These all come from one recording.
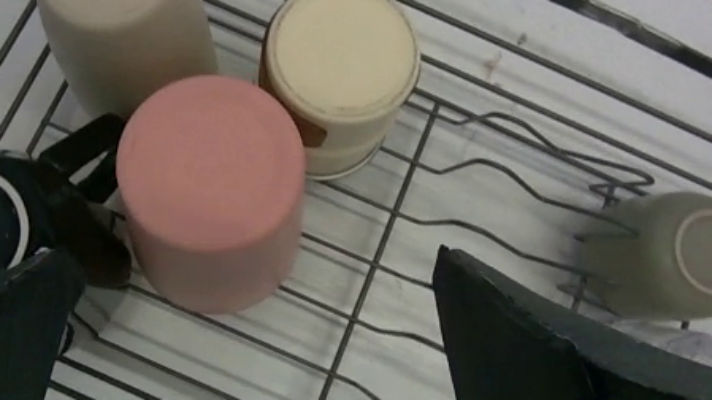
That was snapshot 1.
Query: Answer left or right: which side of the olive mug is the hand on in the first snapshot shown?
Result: left
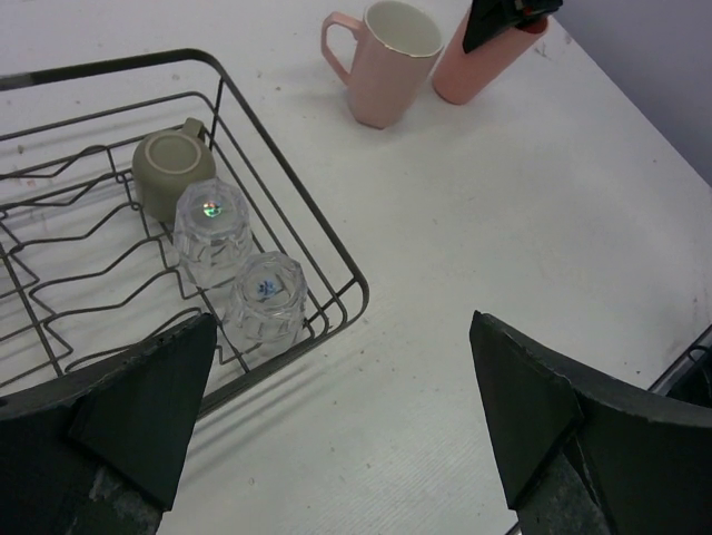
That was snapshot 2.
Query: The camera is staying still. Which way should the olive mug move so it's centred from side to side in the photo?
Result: right
